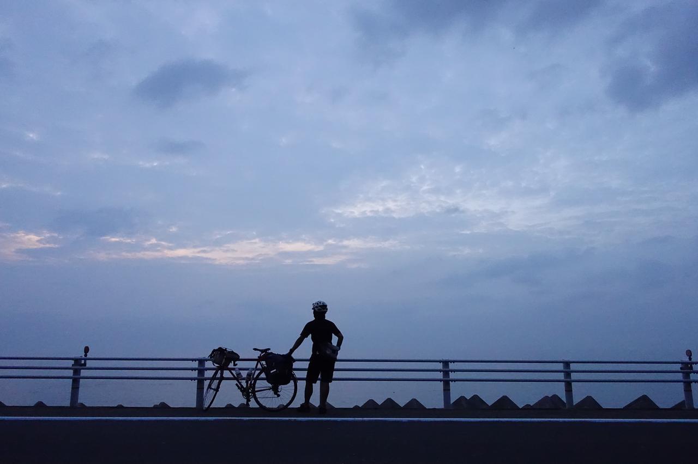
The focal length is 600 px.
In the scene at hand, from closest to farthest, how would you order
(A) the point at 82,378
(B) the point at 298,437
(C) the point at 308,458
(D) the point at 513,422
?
(C) the point at 308,458, (B) the point at 298,437, (D) the point at 513,422, (A) the point at 82,378

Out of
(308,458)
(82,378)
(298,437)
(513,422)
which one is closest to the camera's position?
(308,458)

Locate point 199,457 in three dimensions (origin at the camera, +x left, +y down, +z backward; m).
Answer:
(1.70, 2.56, -6.78)

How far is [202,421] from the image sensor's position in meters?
9.62

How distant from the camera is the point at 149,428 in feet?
28.8

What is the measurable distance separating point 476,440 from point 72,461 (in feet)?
16.2

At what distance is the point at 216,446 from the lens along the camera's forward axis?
292 inches

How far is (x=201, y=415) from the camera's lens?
10.5 meters

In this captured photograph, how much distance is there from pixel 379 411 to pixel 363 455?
4335 millimetres

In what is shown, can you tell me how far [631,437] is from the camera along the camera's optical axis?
8.24 m

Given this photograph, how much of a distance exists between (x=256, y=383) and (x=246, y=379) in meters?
0.20

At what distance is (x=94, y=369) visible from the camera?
38.3 feet

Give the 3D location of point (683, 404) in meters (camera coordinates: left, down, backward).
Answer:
(-7.49, 3.89, -13.41)

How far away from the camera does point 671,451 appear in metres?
7.24

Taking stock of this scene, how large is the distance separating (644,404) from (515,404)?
3067 mm

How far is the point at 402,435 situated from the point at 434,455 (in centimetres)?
134

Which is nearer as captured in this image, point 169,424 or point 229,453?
point 229,453

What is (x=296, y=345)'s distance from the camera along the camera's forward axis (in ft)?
35.3

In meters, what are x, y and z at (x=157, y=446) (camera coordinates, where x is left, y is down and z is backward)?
(2.37, 2.66, -7.40)

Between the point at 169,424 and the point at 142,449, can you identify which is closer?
the point at 142,449

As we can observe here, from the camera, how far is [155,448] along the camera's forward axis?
726cm

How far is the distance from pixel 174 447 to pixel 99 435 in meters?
1.43

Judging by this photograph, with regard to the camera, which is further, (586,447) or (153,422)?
(153,422)
